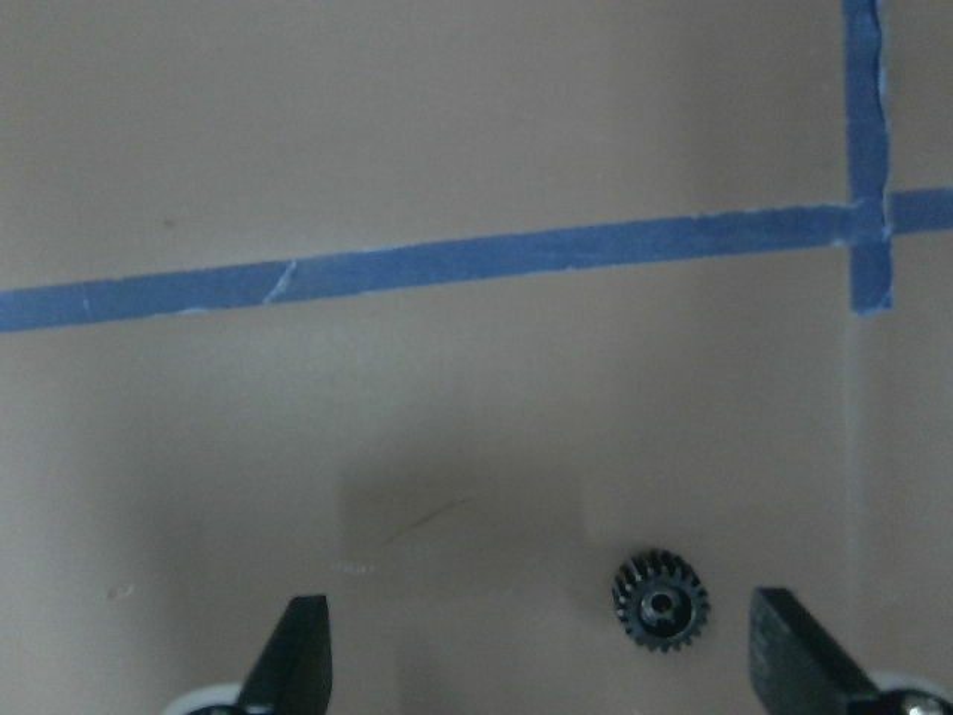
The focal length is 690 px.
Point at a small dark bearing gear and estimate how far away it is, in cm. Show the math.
Position in the image: (660, 596)
Edge pixels: (636, 557), (684, 644)
Size in pixels = √((684 − 636)² + (644 − 557)²) = 99 px
Real size ≈ 2.3 cm
Distance = focal length × real size / size in pixels = 690 × 2.3 / 99 = 16.0 cm
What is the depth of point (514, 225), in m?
0.16
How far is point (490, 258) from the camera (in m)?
0.16
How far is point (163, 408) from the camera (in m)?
0.17
